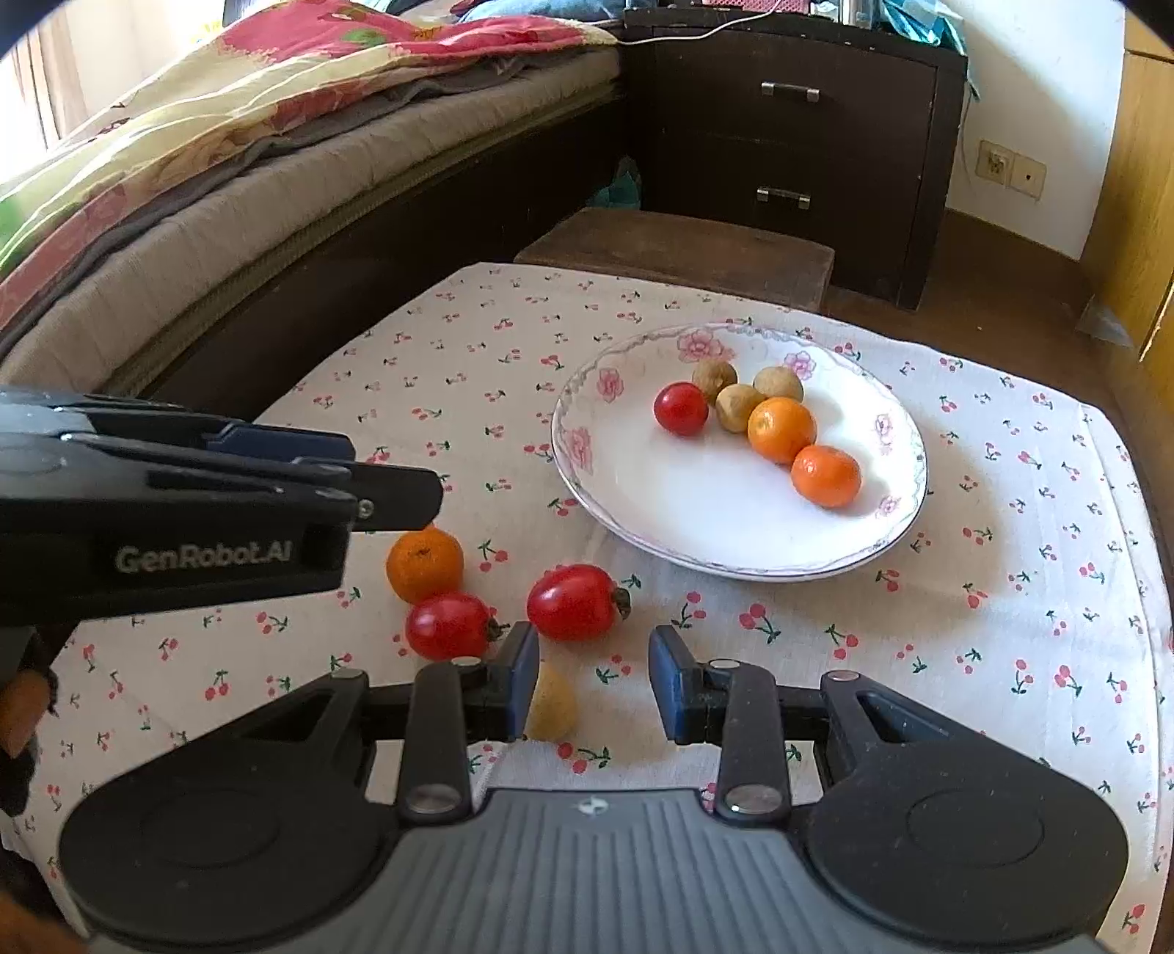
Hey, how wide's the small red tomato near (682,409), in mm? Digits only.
28
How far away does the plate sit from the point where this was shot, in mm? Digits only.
256
